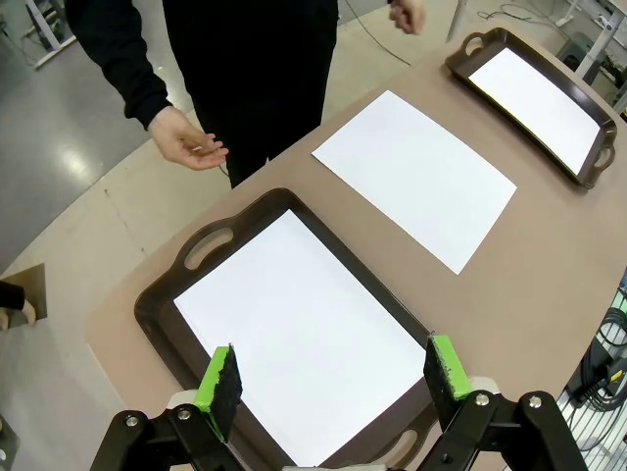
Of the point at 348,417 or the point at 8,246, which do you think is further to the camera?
the point at 8,246

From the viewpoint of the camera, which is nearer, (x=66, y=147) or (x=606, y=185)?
(x=606, y=185)

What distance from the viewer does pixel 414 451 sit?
14.83 inches

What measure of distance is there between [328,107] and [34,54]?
2714 mm

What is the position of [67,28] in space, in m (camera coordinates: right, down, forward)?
(-2.112, -1.818, 2.159)

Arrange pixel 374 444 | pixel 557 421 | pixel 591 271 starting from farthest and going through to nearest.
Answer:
1. pixel 591 271
2. pixel 374 444
3. pixel 557 421

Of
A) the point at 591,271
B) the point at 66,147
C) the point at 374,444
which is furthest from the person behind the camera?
the point at 66,147

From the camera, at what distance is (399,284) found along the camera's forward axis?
489 mm

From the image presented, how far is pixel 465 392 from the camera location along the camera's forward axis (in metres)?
0.097

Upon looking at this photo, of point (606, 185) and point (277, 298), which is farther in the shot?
point (606, 185)

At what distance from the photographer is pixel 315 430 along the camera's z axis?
0.415 meters

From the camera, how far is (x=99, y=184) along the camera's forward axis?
1.605 metres

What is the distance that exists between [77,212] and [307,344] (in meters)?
1.640

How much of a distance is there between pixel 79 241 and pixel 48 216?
0.321 m

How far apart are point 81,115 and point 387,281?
7.156 ft

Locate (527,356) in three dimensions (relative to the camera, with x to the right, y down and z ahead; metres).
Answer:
(0.331, 0.180, 0.445)

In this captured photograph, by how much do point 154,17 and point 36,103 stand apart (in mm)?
1096

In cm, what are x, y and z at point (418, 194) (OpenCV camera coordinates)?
(17.2, -6.8, 53.8)

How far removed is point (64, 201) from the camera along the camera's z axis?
158.0cm

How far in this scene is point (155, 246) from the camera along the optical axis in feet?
4.842

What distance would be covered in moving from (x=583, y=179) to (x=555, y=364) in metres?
0.367

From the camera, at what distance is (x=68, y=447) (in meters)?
1.143

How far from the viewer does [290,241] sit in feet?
1.661
